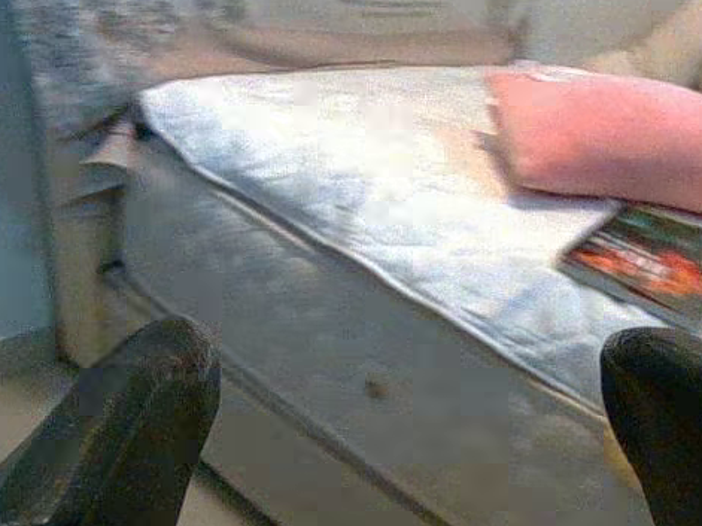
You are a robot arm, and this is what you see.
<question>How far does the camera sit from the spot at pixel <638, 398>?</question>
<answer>roughly 89 millimetres</answer>
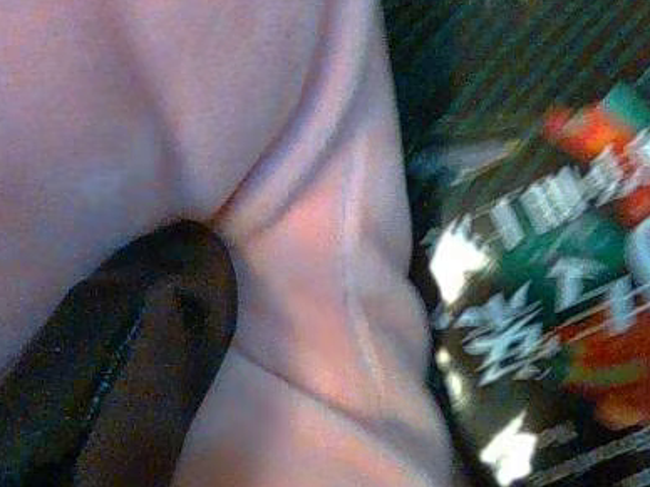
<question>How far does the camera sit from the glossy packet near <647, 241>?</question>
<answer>roughly 116 millimetres</answer>
